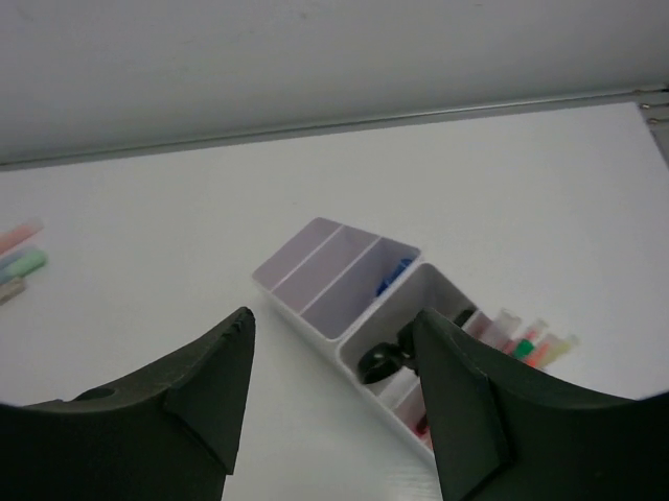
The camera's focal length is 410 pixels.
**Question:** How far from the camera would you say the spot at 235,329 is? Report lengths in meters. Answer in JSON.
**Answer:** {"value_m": 0.121}

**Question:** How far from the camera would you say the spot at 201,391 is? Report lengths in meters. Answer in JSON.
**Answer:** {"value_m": 0.090}

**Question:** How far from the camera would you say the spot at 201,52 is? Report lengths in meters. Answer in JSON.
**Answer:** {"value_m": 0.589}

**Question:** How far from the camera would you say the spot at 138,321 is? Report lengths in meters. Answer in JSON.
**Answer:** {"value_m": 0.475}

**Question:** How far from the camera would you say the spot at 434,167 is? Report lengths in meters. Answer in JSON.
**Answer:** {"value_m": 0.519}

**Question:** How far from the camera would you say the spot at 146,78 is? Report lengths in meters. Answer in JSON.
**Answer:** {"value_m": 0.632}

